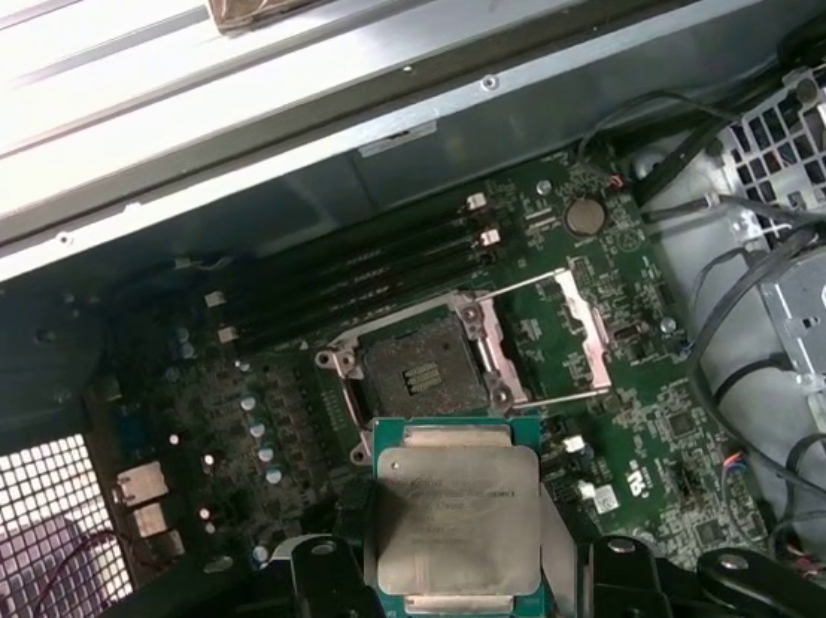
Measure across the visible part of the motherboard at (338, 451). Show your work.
True span ~ 29.9 cm
Edges: (130, 519), (686, 339)
Span in the image = sqrt((686 - 130)**2 + (519 - 339)**2) = 584 px
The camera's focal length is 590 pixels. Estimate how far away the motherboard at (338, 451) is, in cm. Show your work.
Distance = focal length * true span / span in the image = 590 * 29.9 / 584 = 30.2 cm
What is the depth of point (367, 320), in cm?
32.3
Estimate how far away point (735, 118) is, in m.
0.31
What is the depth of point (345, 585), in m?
0.10
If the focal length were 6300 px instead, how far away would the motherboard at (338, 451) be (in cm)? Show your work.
Distance = focal length * true span / span in the image = 6300 * 29.9 / 584 = 322.6 cm
